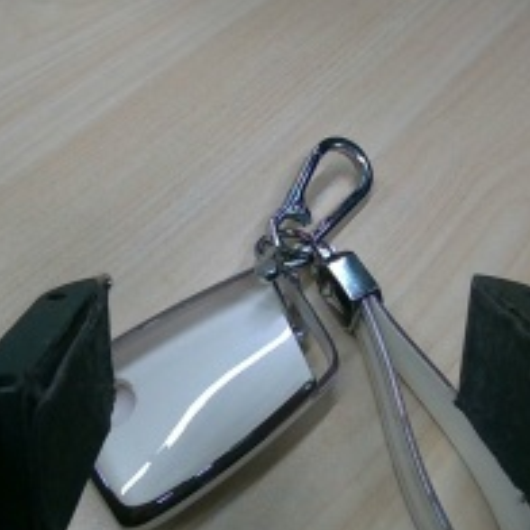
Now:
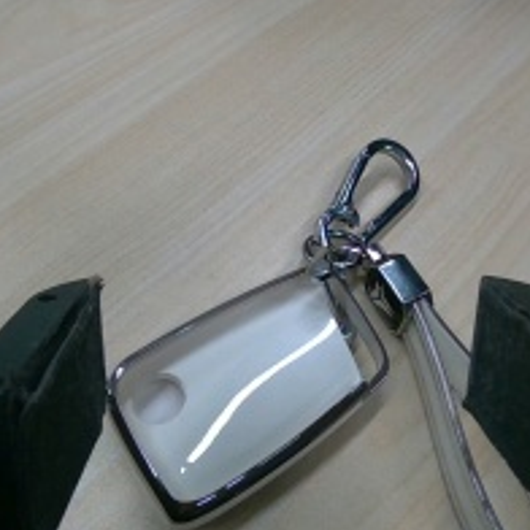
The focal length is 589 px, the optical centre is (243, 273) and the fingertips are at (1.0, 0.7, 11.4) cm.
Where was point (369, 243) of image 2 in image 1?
[320, 242]
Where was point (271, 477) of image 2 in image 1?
[224, 477]
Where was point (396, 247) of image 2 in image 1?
[349, 244]
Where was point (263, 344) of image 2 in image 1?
[216, 345]
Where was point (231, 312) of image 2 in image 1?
[183, 314]
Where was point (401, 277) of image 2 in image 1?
[350, 274]
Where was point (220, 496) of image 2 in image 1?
[171, 498]
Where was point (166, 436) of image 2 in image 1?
[117, 441]
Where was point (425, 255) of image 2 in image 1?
[378, 252]
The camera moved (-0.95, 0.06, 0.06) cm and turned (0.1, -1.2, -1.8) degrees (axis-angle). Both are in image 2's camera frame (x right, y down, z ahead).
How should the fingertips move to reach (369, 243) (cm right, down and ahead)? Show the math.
In image 1: (320, 242)
Lens distortion: small
With the camera's turn undone = (320, 242) rotated by (-0.1, 1.2, 1.8) degrees = (333, 246)
Shift in x = 333 − 369 = -36 px
Pixels from centre = 333 − 243 = 90 px
Depth = (focal length × move right − pixels from centre × move ahead) / shift = (589 × (-0.95) − 90 × 0.06) / (-36) = (-559.55 − 5.4) / (-36) = -564.95 / (-36) = 15.7 cm
Right of the camera = (x − centre x) × depth / focal length = (369 − 243) × 15.7 / 589 = 3.4 cm
Down from the camera = (y − centre y) × depth / focal length = (243 − 273) × 15.7 / 589 = -0.8 cm
Offset = (right, down, depth) − fingertips = (3.4, -0.8, 15.7) − (1.0, 0.7, 11.4) = (2.4, -1.5, 4.3) cm
Between the fingers? no
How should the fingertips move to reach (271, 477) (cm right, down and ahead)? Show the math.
In image 1: (224, 477)
Lens distortion: small
With the camera's turn undone = (224, 477) rotated by (-0.1, 1.2, 1.8) degrees = (230, 478)
Shift in x = 230 − 271 = -41 px
Pixels from centre = 230 − 243 = -13 px
Depth = (focal length × move right − pixels from centre × move ahead) / shift = (589 × (-0.95) − (-13) × 0.06) / (-41) = (-559.55 − (-0.78)) / (-41) = -558.77 / (-41) = 13.6 cm
Right of the camera = (x − centre x) × depth / focal length = (271 − 243) × 13.6 / 589 = 0.6 cm
Down from the camera = (y − centre y) × depth / focal length = (477 − 273) × 13.6 / 589 = 4.7 cm
Offset = (right, down, depth) − fingertips = (0.6, 4.7, 13.6) − (1.0, 0.7, 11.4) = (-0.4, 4.0, 2.2) cm
Between the fingers? no
